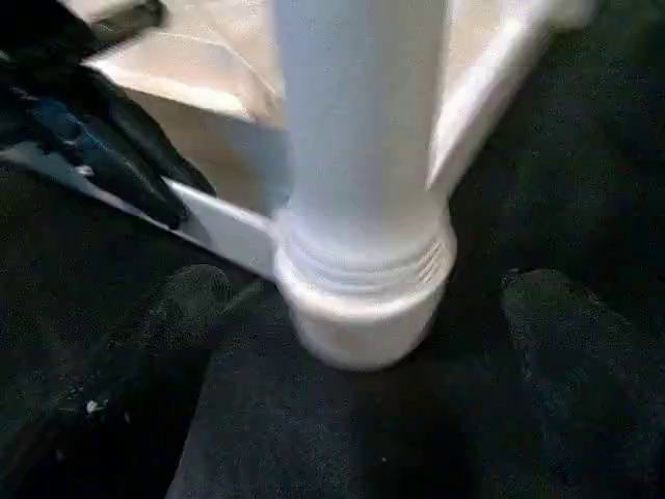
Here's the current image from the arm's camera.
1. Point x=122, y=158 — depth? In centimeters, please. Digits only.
19.1
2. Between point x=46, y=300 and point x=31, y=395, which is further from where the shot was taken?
point x=46, y=300
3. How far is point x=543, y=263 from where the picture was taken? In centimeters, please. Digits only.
21.4
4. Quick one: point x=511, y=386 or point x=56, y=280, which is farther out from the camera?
point x=56, y=280
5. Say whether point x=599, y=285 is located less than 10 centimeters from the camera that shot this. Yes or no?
No.
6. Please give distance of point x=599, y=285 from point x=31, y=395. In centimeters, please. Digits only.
28.5
